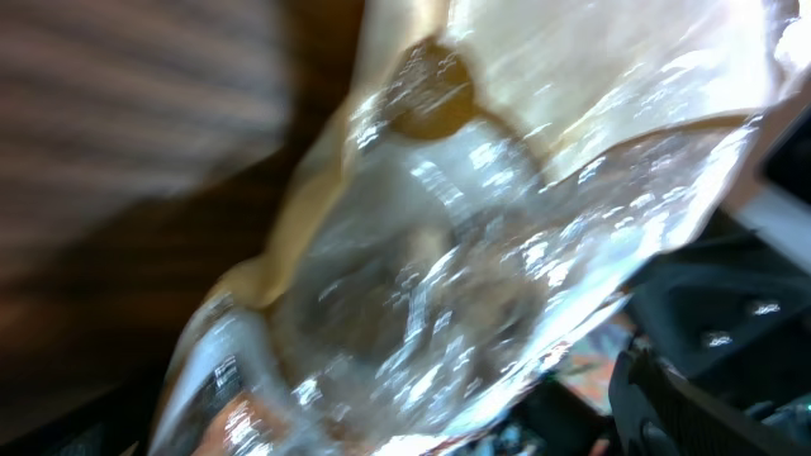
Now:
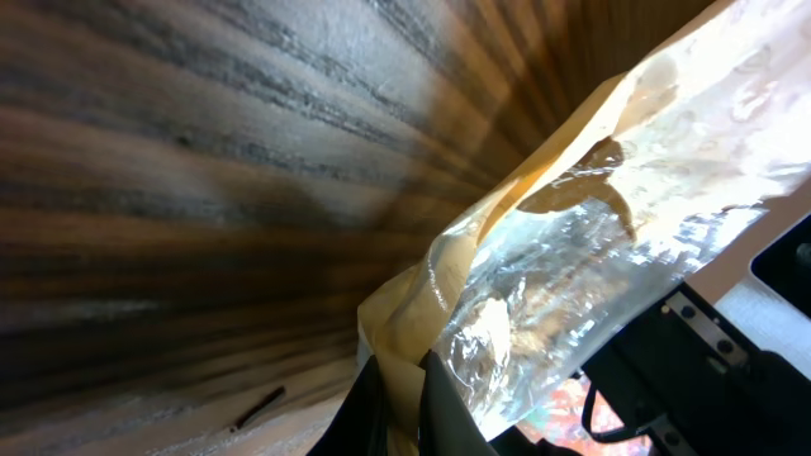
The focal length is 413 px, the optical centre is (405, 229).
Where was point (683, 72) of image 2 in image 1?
out of view
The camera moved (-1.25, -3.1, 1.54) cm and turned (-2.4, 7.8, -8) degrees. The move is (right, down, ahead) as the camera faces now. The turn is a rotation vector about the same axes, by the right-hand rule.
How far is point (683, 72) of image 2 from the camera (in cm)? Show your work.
Same point in image 1: out of view, so can't triangulate
Estimated depth ≈ 10.7 cm
